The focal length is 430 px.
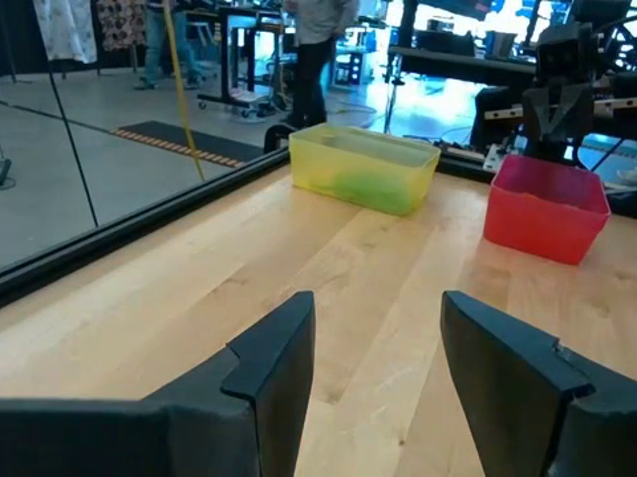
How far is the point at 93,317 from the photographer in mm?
319

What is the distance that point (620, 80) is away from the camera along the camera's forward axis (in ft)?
1.423

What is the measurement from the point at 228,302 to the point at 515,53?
136.5 centimetres

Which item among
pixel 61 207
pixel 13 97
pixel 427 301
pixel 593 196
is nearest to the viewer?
pixel 427 301

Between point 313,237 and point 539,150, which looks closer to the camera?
point 313,237

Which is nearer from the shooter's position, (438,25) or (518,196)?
(518,196)

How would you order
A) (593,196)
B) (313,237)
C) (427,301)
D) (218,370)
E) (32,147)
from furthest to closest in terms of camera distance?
1. (32,147)
2. (593,196)
3. (313,237)
4. (427,301)
5. (218,370)

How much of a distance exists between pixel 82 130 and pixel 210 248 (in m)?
3.303

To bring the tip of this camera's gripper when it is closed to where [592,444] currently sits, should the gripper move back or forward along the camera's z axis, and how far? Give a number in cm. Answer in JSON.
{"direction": "back", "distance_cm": 5.8}

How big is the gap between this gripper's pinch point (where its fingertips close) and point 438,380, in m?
0.205

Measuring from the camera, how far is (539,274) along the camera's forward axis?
41.7 cm

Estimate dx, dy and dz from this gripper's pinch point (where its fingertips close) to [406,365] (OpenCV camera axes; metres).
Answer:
(0.046, 0.068, 0.188)

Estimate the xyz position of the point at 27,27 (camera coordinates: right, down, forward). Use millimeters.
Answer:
(-2361, -1719, 3594)

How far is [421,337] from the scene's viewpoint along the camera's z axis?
1.061ft

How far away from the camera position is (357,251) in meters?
0.430

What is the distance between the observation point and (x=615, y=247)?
1.592 feet

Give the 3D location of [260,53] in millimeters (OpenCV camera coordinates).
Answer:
(-528, -1712, 4012)

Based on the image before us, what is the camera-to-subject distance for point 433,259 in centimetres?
42.8

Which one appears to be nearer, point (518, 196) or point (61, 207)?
point (518, 196)

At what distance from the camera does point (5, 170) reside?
2336 millimetres

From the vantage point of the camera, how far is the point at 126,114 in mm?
3553

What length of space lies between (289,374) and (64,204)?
2.409 m

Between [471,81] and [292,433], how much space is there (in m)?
1.433

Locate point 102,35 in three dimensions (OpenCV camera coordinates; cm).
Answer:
(-196.6, -186.3, 401.6)

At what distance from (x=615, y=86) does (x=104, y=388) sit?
1.773 ft

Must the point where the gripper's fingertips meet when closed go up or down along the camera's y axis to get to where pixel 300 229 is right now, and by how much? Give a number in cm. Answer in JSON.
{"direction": "up", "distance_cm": 2.9}

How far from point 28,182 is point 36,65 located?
6.783 ft
